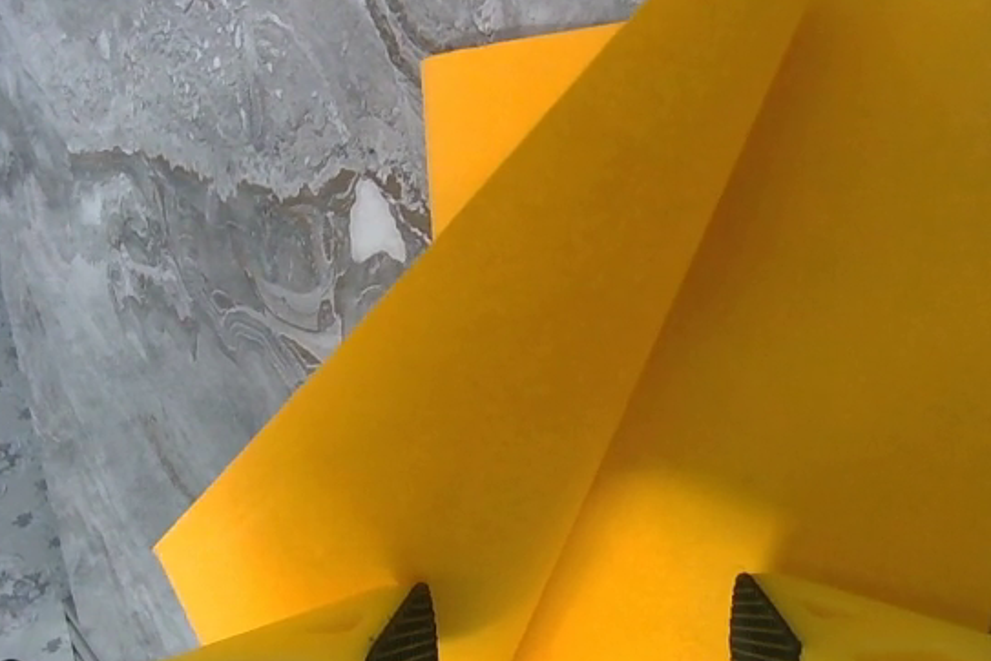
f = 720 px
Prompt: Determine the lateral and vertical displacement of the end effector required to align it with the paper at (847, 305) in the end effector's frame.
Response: 3.0 centimetres to the right, 4.1 centimetres up

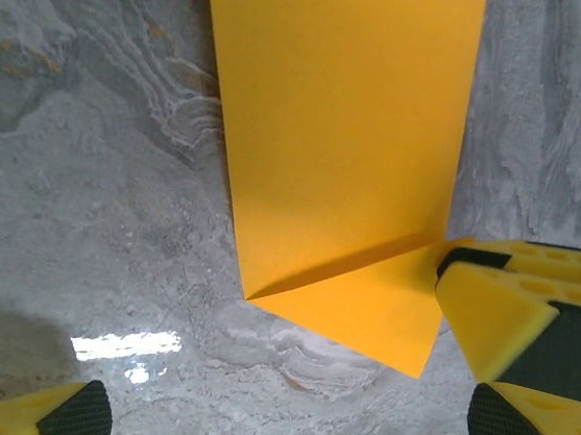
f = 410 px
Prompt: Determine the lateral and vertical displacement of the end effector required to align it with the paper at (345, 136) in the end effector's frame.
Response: 1.8 centimetres to the right, 4.9 centimetres up

